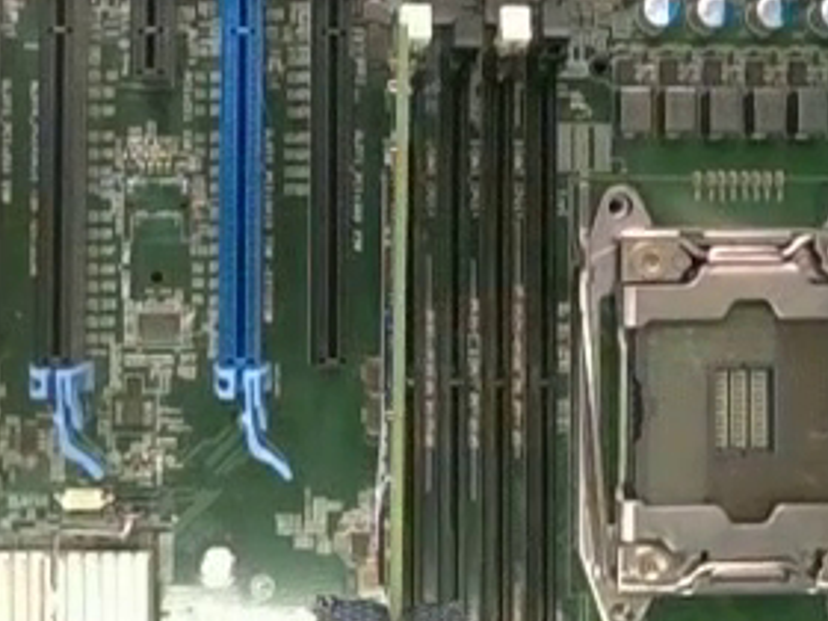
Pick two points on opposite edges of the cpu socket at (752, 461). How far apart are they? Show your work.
Physical span ≈ 8.3 cm
Edge pixels: (752, 232), (752, 592)
Span in the image = 592 − 232 = 360 px
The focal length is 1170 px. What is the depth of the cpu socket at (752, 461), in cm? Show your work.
Distance from the camera = focal length × physical span ÷ span in the image = 1170 × 8.3 ÷ 360 = 27.0 cm
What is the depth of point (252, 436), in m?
0.255
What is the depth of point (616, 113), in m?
0.275
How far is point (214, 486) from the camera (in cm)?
27.1
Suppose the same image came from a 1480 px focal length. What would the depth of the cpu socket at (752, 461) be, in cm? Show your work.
Distance from the camera = focal length × physical span ÷ span in the image = 1480 × 8.3 ÷ 360 = 34.1 cm
